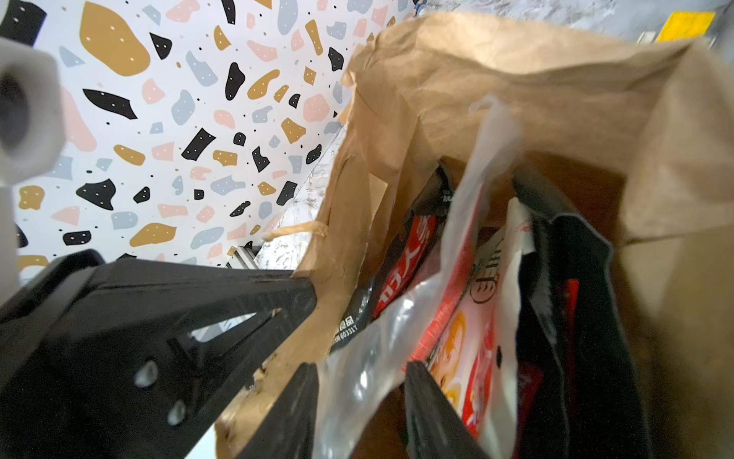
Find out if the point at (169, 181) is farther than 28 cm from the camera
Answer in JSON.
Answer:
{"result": true}
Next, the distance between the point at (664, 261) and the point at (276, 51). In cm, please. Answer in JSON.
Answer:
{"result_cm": 50.3}
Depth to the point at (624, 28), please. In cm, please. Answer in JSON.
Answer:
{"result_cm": 33.2}
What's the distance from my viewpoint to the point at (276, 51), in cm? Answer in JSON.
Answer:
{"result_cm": 42.4}
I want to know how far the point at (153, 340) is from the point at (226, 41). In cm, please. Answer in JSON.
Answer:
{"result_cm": 43.2}
